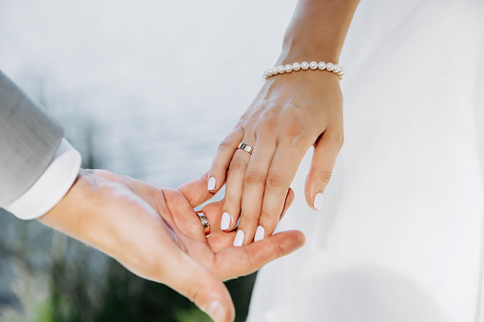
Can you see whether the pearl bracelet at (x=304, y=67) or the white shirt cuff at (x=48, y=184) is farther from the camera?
the pearl bracelet

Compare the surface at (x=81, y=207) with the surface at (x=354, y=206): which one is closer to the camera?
the surface at (x=81, y=207)

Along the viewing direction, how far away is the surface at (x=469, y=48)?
23.9 inches

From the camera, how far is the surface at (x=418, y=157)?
24.2 inches

